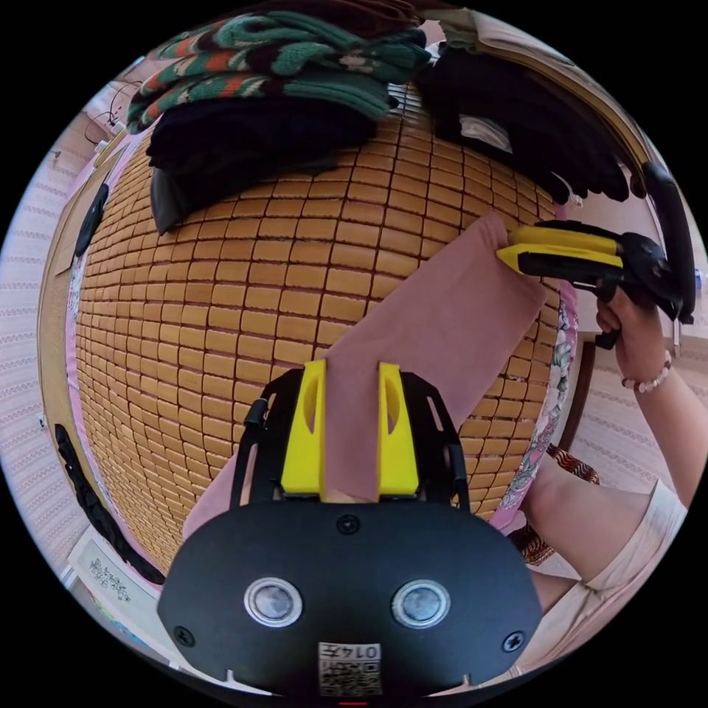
the surface at (247, 242) depth	16.7 centimetres
distance the surface at (237, 214) to the surface at (247, 242)	4.1 centimetres
farther-by the surface at (526, 457) vs the surface at (227, 238)	3.2 centimetres
dist the surface at (290, 278) to the surface at (227, 238)	9.0 centimetres
distance between the surface at (231, 382) and the surface at (526, 457)	36.0 centimetres
